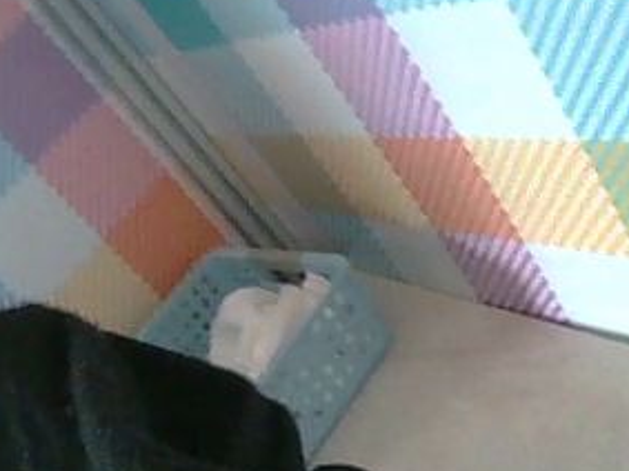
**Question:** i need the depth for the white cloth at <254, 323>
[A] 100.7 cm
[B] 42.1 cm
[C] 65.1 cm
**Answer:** C

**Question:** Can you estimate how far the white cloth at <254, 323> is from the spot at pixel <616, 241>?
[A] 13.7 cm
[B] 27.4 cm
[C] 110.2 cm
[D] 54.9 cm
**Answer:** B

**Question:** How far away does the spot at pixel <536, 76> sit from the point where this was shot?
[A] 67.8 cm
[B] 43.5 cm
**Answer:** B

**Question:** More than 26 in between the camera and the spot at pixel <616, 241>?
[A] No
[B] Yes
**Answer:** A

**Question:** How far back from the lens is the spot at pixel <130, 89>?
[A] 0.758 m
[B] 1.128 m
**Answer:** A

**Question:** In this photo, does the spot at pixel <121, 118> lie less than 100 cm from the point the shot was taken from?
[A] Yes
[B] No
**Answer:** A

